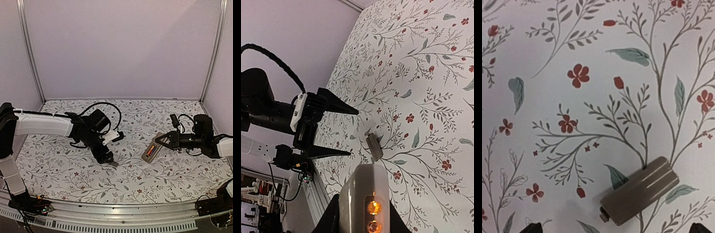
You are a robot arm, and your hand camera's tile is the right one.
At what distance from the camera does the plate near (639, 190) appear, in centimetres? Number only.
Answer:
13.3
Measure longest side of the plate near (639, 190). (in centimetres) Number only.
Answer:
6.0
